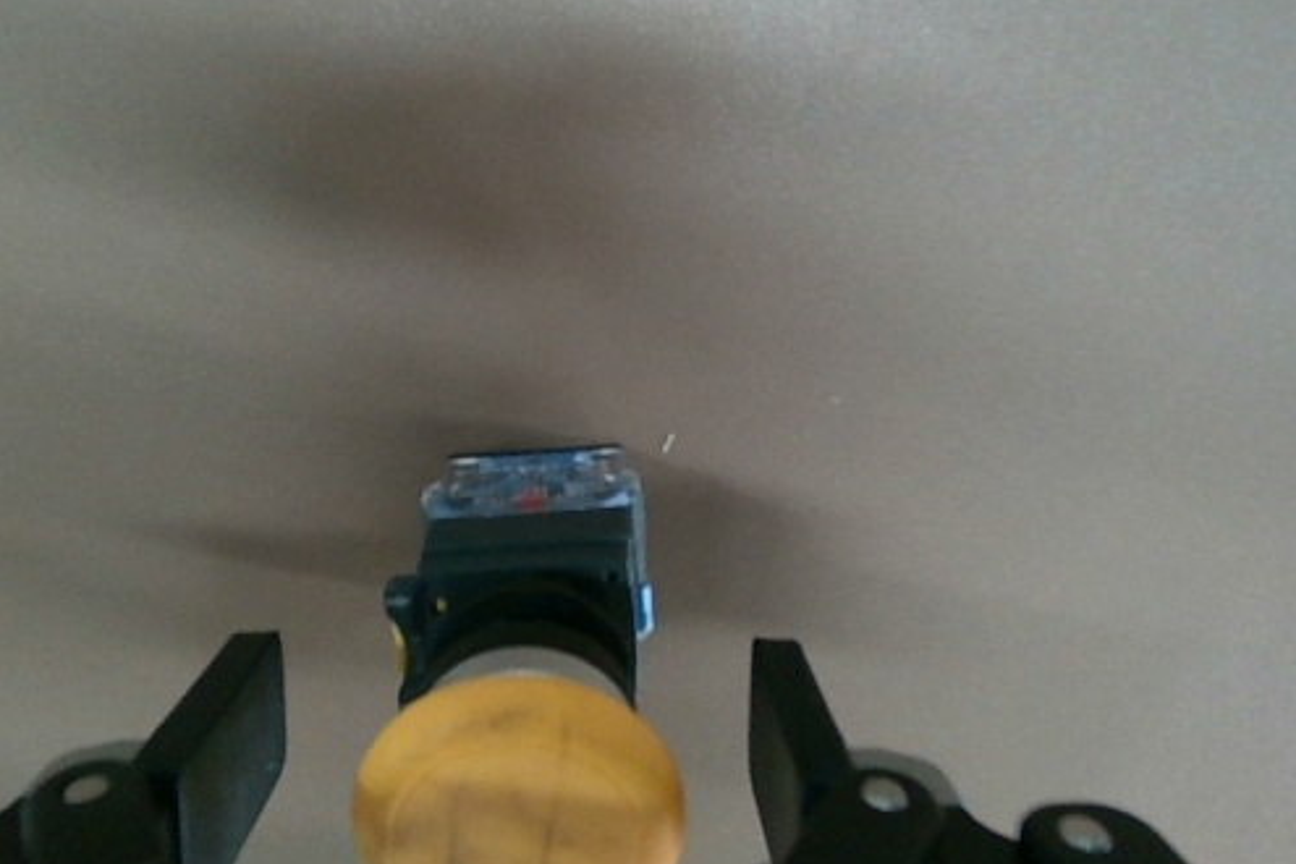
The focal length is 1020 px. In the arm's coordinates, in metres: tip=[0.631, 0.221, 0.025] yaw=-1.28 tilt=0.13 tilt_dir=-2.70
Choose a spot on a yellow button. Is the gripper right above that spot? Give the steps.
Yellow button: pixel (519, 810)
Spot straight below the gripper: (523, 681)
Gap right in the image ≈ 0.001 m
Gap up in the image ≈ 0.015 m (measured parallel to the ground, though from here the point appears below the landing spot)
Image right, in the arm's axes = (cos(yaw), sin(yaw)) = (cos(-1.28), sin(-1.28)) = (0.287, -0.958)
Image up, in the arm's axes = (-sin(yaw), cos(yaw)) = (0.958, 0.287)
Move = gap right * image right + gap up * image up = 0.001 * (0.287, -0.958) + 0.015 * (0.958, 0.287) = (0.015, 0.003) m
Target = tip + move = (0.631, 0.221) + (0.015, 0.003) = (0.646, 0.224) m
Distance to move = sqrt(0.015^2 + 0.003^2) = 0.015 m
Lined up (within 0.02 m)? 0.015 < 0.02, so yes
